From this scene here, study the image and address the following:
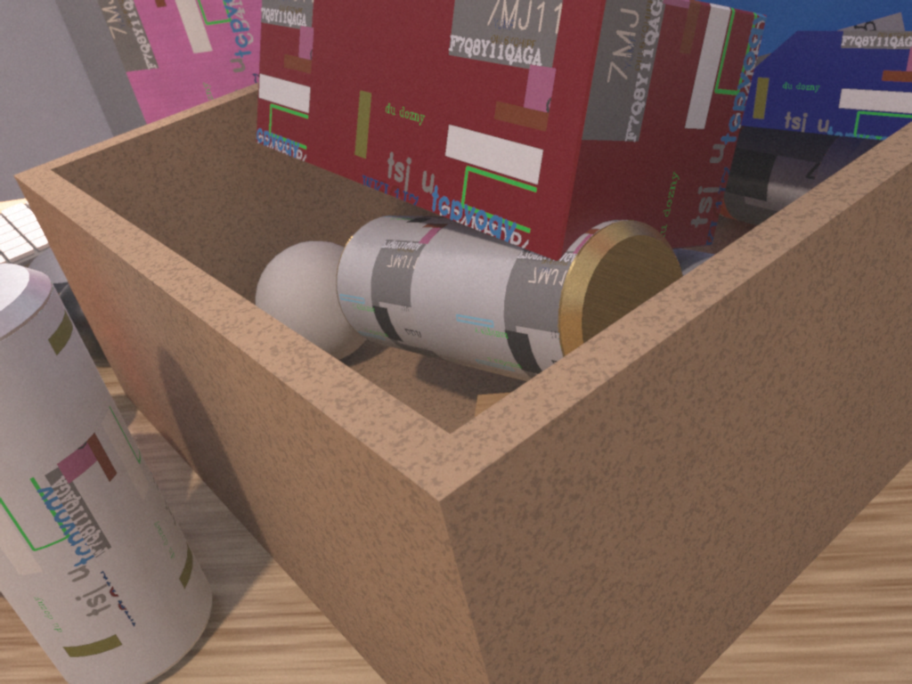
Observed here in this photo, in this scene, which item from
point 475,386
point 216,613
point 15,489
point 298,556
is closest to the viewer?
point 15,489

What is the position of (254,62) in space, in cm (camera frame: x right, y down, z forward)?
(-12.8, -17.7, 53.0)

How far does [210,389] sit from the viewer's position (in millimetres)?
249

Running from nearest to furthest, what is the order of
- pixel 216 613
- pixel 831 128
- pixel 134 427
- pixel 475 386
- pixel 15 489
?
pixel 15 489 < pixel 216 613 < pixel 831 128 < pixel 475 386 < pixel 134 427

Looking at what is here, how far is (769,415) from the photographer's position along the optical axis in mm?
210

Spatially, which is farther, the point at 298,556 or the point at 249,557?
the point at 249,557

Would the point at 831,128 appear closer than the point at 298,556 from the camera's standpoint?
No

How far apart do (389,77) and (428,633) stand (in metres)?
0.182

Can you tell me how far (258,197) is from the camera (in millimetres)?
417

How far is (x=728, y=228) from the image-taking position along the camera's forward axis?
441mm

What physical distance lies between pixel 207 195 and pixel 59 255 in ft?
0.238

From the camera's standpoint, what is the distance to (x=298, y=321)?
371 millimetres

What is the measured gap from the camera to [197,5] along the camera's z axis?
0.518 metres

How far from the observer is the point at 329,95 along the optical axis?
1.022 feet

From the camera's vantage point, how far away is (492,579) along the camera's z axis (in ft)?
0.524

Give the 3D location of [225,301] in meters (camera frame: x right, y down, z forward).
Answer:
(-0.061, -0.011, 0.220)

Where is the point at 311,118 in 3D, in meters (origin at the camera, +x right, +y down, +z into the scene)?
(-0.056, -0.087, 0.324)

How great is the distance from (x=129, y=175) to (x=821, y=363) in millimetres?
299

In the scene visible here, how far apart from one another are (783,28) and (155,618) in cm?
31.0

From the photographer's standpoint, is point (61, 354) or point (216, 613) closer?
point (61, 354)

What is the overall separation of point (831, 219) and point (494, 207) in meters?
0.094

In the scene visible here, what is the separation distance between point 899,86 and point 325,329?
0.244 metres

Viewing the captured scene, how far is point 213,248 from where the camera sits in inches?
16.18
